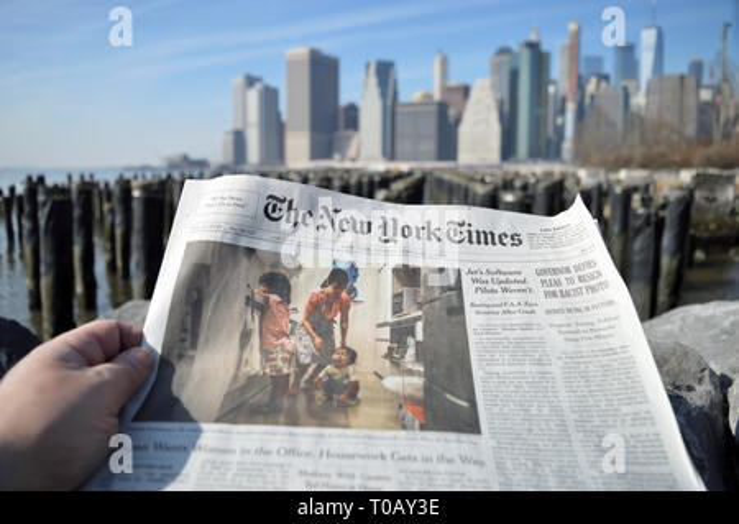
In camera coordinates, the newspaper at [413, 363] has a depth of 51.6 centimetres.
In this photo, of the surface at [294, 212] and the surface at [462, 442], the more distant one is the surface at [294, 212].
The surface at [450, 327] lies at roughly 53.4 centimetres from the camera.
